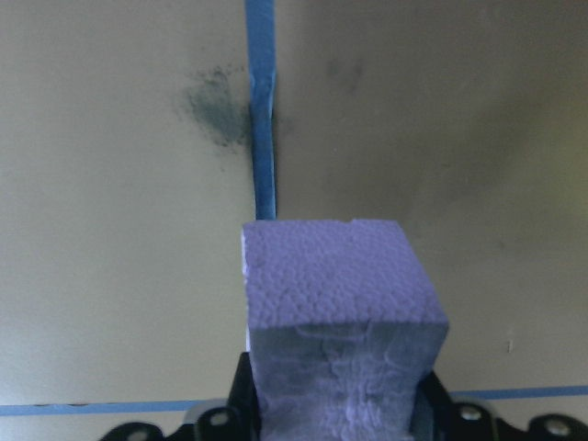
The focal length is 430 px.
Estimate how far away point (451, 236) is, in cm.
20.3
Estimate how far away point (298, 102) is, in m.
0.165
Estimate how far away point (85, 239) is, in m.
0.194
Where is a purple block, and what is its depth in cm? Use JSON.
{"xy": [347, 321], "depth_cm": 11.5}
